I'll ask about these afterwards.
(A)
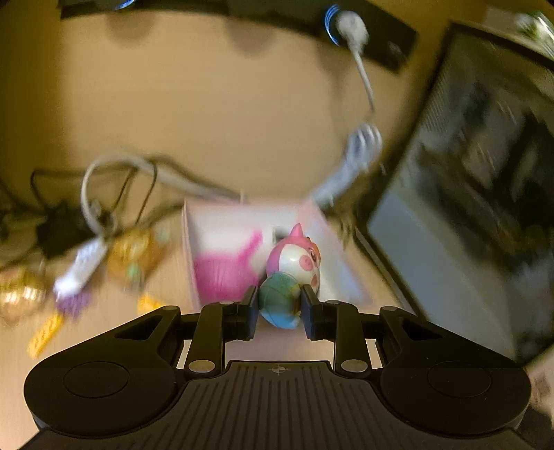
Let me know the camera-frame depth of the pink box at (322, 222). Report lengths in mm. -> About 385 millimetres from the camera.
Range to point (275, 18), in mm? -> 246 millimetres.
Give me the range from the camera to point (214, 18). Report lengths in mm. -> Close to 229 millimetres.
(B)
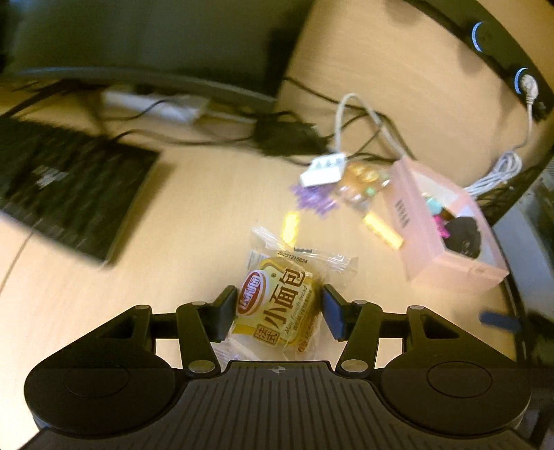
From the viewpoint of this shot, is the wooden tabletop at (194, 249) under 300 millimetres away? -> yes
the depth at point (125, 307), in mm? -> Point (125, 307) sits about 180 millimetres away.
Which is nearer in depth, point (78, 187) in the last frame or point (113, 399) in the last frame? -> Point (113, 399) in the last frame, it seems.
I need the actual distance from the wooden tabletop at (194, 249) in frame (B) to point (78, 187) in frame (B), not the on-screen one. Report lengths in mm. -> About 130 millimetres, straight-line.
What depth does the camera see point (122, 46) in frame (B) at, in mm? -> Its depth is about 203 millimetres.
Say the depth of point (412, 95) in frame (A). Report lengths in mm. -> I'd estimate 382 millimetres.
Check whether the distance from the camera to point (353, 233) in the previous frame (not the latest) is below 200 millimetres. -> no
